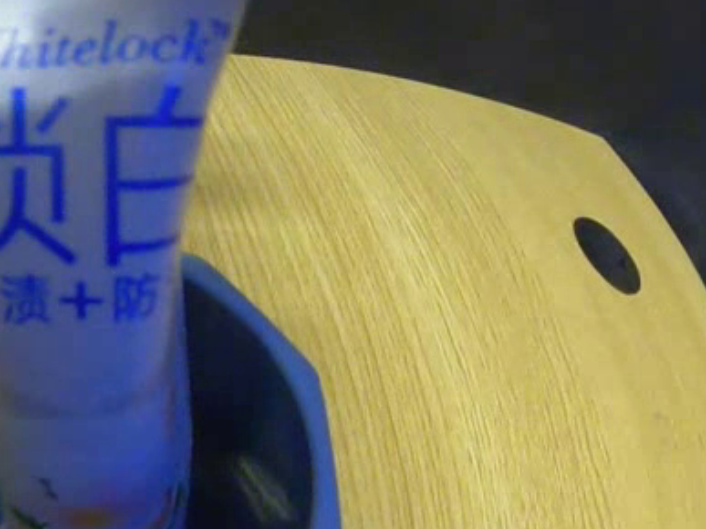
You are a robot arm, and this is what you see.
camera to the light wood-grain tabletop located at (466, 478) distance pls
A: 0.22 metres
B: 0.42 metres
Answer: A: 0.22 metres
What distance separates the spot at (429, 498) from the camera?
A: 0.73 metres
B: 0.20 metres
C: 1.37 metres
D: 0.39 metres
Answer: B: 0.20 metres
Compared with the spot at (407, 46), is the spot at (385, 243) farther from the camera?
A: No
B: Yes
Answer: A: No
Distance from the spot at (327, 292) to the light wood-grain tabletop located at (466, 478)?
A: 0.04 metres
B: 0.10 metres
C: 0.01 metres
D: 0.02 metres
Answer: B: 0.10 metres
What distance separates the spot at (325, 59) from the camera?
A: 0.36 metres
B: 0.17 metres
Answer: A: 0.36 metres
